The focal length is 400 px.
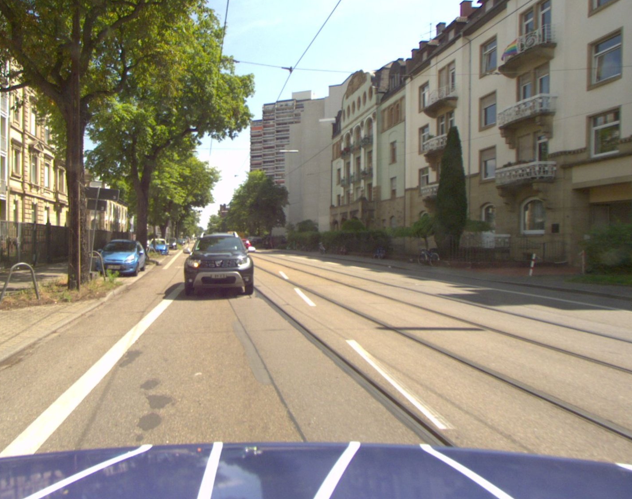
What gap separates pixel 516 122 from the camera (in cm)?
2534

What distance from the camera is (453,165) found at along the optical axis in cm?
2377

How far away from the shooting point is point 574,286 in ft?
52.4

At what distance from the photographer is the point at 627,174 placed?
69.4ft

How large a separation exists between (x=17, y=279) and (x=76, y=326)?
730 centimetres

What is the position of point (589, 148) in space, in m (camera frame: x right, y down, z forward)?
(12.51, -4.88, 23.14)

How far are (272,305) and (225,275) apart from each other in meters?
1.49

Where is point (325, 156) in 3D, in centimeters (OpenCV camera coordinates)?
(70, -1423, 6391)

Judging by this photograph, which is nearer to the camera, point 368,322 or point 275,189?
point 368,322

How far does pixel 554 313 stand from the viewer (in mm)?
10407

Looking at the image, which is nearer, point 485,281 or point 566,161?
point 485,281

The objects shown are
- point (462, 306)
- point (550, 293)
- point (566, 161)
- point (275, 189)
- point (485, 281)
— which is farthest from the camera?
point (275, 189)

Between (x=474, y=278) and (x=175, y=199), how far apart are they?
23.0 metres

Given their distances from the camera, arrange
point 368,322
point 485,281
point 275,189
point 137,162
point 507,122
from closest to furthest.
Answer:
point 368,322 < point 485,281 < point 137,162 < point 507,122 < point 275,189

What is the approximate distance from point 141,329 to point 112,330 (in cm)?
52

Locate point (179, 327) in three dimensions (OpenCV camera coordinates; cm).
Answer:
(-253, 144, 707)

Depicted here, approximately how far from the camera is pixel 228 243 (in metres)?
11.2

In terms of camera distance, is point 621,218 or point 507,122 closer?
point 621,218

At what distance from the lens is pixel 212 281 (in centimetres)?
949

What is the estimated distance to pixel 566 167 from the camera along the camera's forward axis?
23658 mm

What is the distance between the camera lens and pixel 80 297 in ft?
29.9

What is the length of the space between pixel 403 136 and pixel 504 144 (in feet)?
40.8

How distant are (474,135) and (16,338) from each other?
3068 centimetres
